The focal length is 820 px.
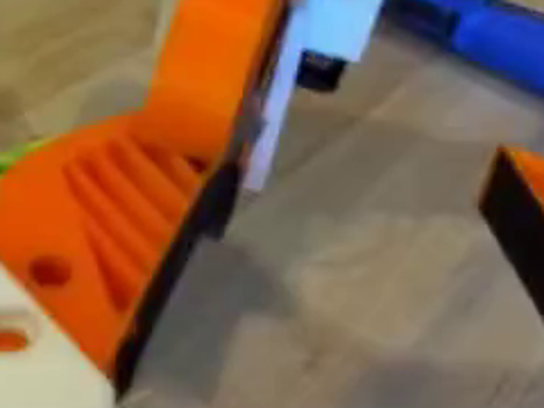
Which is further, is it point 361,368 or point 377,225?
point 377,225

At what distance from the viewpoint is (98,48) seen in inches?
20.42

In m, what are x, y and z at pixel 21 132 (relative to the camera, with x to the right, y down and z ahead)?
(-0.138, -0.039, 0.441)

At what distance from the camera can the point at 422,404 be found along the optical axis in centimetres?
36.7

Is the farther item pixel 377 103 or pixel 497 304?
pixel 377 103

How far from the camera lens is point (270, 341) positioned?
0.372m

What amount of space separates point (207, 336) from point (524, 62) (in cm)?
30.6

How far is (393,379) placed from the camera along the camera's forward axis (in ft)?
1.221

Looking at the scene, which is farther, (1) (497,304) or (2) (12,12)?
(2) (12,12)

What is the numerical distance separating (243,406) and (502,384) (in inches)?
4.49

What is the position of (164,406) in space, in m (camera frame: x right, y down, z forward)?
(-0.044, 0.081, 0.336)

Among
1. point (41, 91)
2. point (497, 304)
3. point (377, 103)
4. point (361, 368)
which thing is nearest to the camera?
point (361, 368)

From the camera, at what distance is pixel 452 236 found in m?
0.451

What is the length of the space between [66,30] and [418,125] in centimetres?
23.0

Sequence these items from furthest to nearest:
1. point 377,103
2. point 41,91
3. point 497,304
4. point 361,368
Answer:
1. point 377,103
2. point 41,91
3. point 497,304
4. point 361,368

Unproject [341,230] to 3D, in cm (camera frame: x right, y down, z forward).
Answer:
(3.3, 1.3, 43.5)

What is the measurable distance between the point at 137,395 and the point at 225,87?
8.59 inches

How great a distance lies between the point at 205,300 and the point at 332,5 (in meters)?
0.167

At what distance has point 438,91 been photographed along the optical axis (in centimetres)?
55.5

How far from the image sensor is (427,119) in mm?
529

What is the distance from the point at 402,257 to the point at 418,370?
2.68 inches

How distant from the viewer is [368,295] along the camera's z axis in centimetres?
40.5

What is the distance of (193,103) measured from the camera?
0.145 m
